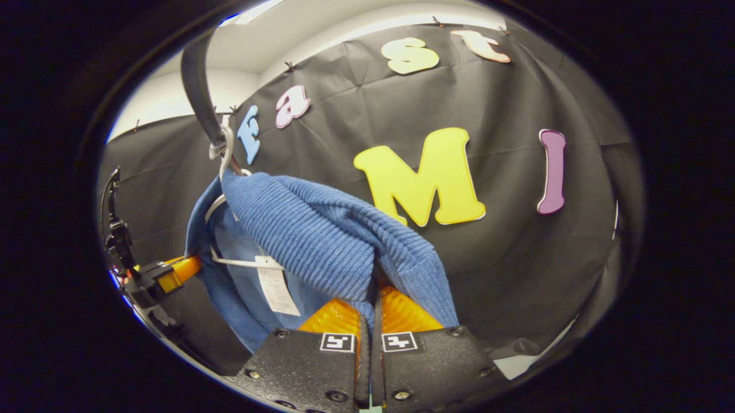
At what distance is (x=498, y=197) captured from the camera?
1.397 feet

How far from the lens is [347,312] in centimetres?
9.8

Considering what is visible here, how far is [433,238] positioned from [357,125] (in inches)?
18.82

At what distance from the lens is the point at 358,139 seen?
56.0 cm

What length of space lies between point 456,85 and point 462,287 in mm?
757

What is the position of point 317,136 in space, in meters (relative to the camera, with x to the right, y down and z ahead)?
(-0.192, -0.315, 0.619)

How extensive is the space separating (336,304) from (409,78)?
697mm

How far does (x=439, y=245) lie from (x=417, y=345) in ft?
1.65

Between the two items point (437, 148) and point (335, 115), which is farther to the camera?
point (335, 115)

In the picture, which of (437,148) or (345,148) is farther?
(345,148)

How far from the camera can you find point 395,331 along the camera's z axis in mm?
75

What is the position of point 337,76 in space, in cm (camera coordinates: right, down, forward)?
(-13.1, -62.8, 55.3)

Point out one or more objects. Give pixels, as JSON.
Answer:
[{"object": "blue garment", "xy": [321, 235]}, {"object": "rail", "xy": [198, 86]}]

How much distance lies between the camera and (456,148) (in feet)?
1.45

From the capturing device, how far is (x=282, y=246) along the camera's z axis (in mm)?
110

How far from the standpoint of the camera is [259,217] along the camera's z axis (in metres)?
0.11

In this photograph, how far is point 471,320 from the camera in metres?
0.54
